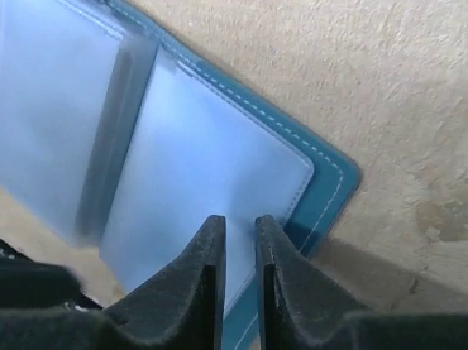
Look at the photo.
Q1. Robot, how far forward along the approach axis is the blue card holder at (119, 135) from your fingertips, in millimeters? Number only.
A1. 36

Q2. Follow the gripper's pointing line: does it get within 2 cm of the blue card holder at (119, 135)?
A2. nope

